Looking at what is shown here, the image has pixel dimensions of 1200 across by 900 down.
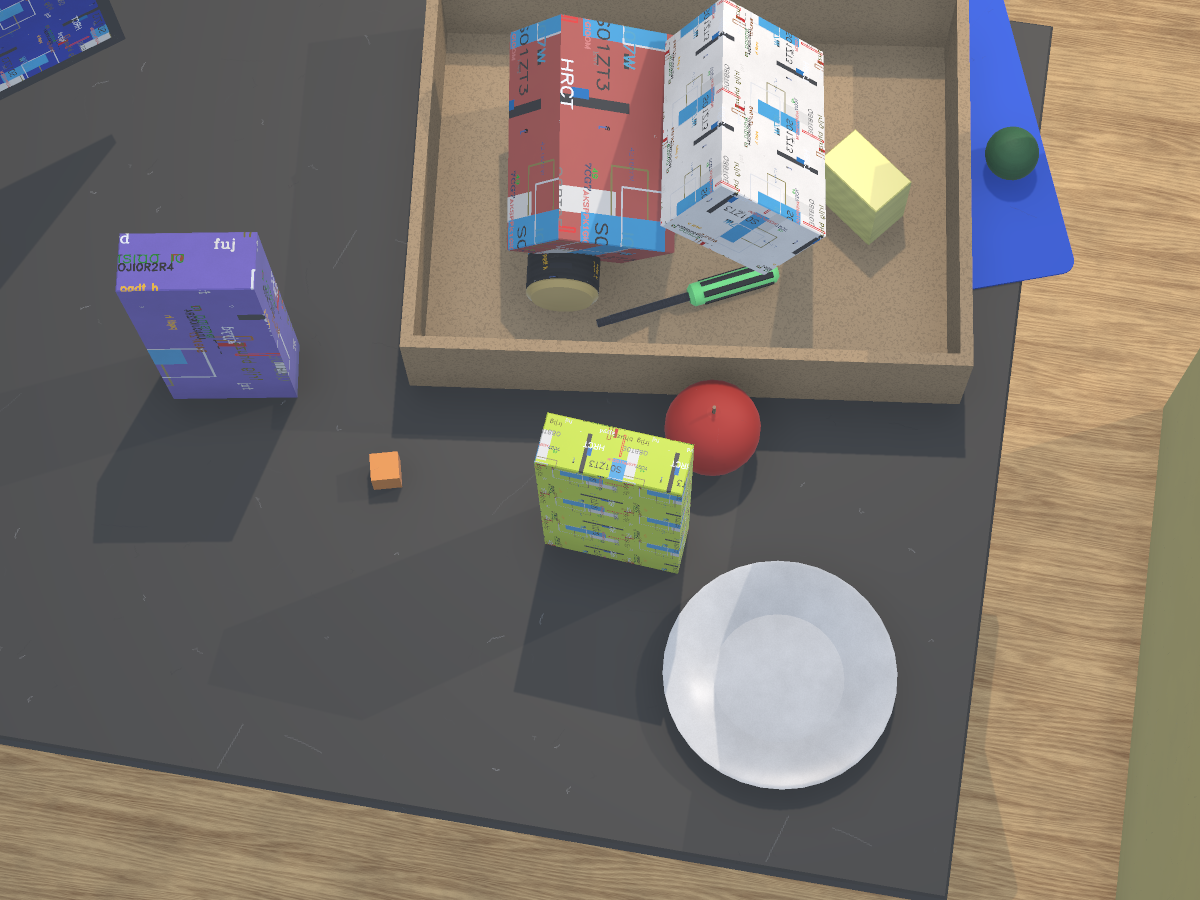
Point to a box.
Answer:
(743, 138)

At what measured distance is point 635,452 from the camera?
4.771 feet

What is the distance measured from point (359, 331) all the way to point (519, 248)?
0.483ft

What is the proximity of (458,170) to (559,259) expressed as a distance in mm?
136

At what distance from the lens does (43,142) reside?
5.691 ft

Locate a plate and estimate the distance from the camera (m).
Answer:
(780, 675), 1.581 m

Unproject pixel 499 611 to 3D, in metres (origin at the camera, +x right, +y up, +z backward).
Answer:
(-0.071, -0.114, -1.604)

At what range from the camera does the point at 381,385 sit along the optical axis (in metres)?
1.663

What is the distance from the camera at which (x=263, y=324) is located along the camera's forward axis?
1.531 m

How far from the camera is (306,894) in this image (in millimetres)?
2291

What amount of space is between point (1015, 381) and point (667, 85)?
962 mm

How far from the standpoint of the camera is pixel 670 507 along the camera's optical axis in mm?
1473

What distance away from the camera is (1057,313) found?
2.489 metres

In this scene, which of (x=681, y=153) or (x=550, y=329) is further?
(x=550, y=329)

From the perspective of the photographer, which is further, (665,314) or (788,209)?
(665,314)

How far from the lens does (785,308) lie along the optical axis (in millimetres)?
1673

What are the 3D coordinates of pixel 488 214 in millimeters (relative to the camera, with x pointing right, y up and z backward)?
(-84, 176, -1702)

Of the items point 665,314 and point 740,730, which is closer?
point 740,730

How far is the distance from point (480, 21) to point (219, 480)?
0.406 m
